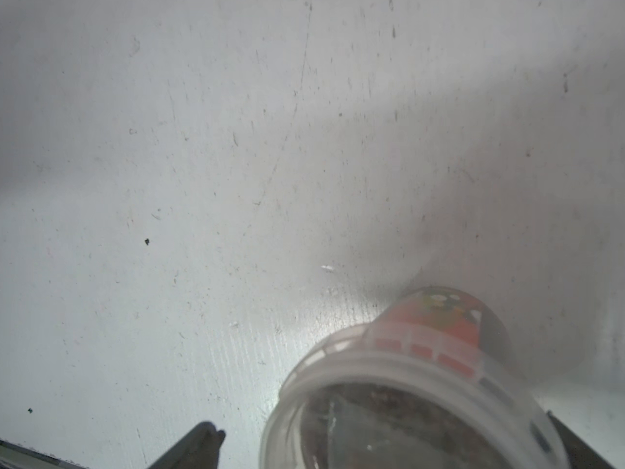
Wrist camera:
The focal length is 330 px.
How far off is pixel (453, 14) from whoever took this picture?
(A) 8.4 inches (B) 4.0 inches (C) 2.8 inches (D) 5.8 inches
B
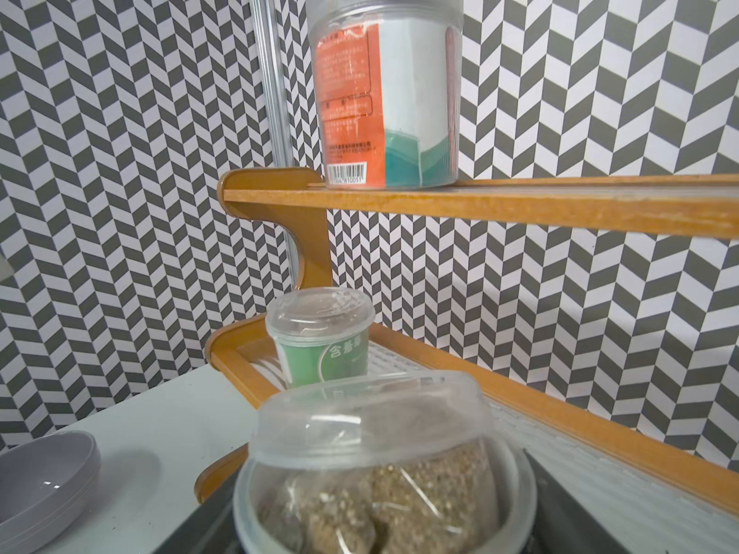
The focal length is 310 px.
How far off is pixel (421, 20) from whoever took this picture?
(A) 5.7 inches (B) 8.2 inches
A
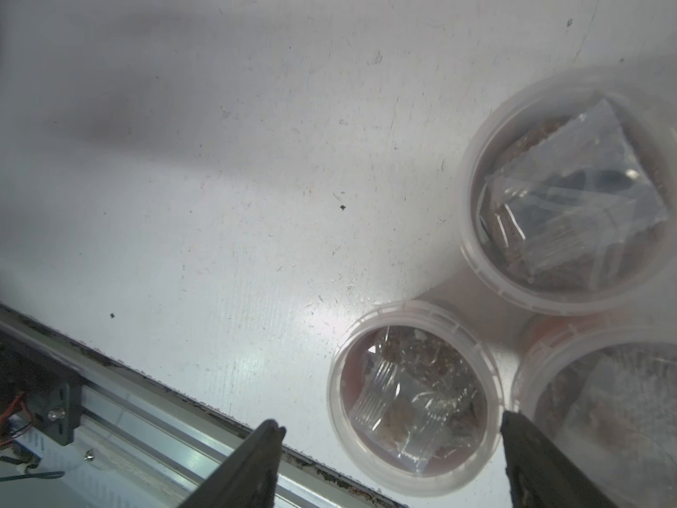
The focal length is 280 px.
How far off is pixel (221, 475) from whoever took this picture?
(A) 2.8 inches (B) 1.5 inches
A
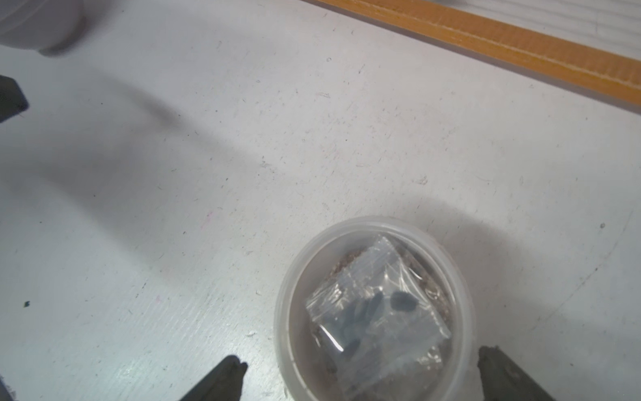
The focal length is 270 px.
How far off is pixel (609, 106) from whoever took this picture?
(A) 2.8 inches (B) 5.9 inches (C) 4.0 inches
B
